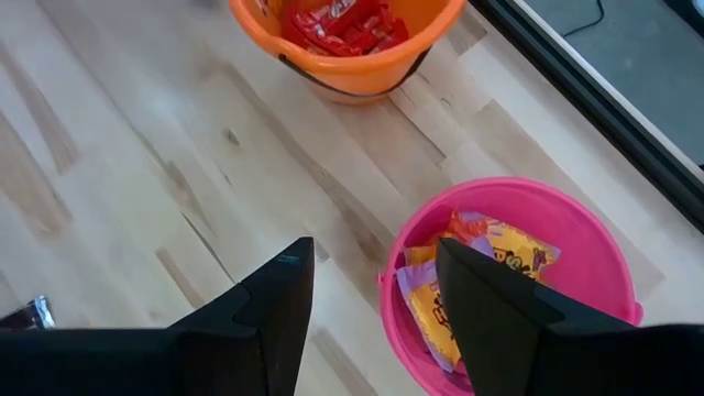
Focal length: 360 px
1. Which is the more faraway one, the point at (158, 235) or the point at (402, 266)?
The point at (158, 235)
2. Hey, which is nearer the camera, the point at (660, 278) or the point at (507, 343)?
The point at (507, 343)
3. What's the depth to the point at (184, 117)? No need to be exact.
Approx. 36 centimetres
4. What's the range from the camera to the point at (407, 128)? No need to be exact.
Approx. 35 centimetres
